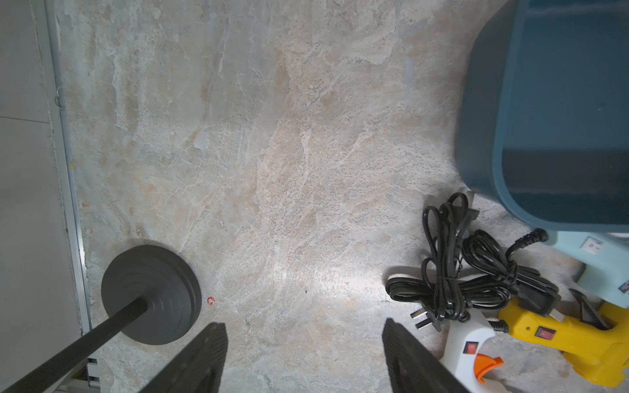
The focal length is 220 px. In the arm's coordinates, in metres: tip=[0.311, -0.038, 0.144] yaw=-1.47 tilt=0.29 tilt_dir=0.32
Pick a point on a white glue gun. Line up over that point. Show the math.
White glue gun: pixel (468, 364)
Spot straight below the gripper: (314, 233)
Gap right in the picture ≈ 0.151 m
Gap up in the picture ≈ -0.112 m
Picture right, in the arm's axes = (cos(yaw), sin(yaw)) = (cos(-1.47), sin(-1.47)) = (0.101, -0.995)
Picture up, in the arm's axes = (-sin(yaw), cos(yaw)) = (0.995, 0.101)
Move = gap right * picture right + gap up * picture up = 0.151 * (0.101, -0.995) + (-0.112) * (0.995, 0.101) = (-0.096, -0.162) m
Target = tip + move = (0.311, -0.038) + (-0.096, -0.162) = (0.215, -0.200) m
Distance to move = sqrt((-0.096)^2 + (-0.162)^2) = 0.188 m
Already lined up (within 0.02 m)? 0.188 >= 0.02, so no
